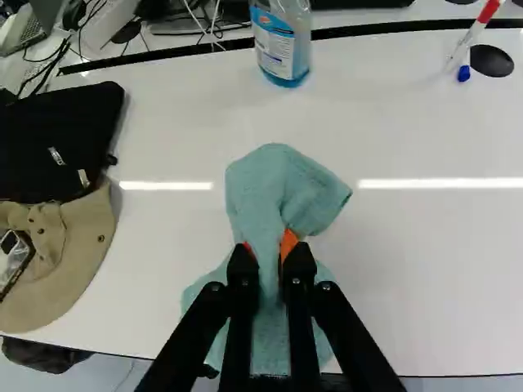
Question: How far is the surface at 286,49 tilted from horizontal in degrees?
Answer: 86

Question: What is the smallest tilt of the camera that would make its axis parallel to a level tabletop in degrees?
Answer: 68

